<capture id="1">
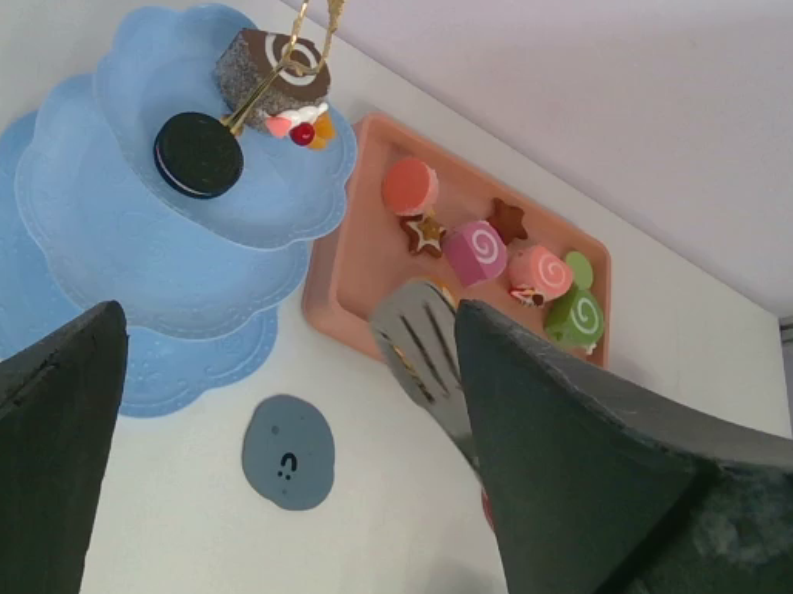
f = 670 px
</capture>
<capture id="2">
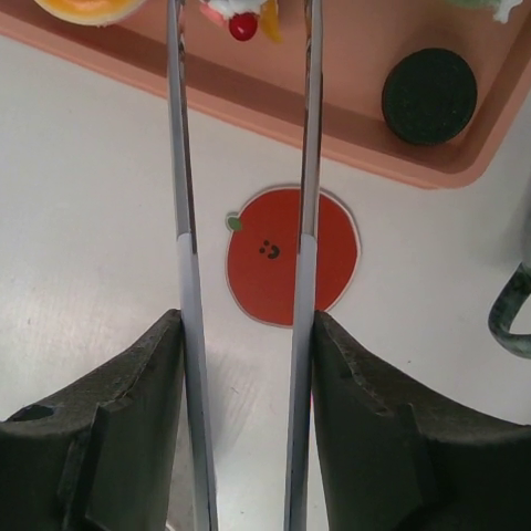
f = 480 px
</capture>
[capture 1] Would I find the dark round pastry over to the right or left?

left

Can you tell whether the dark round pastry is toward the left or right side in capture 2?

right

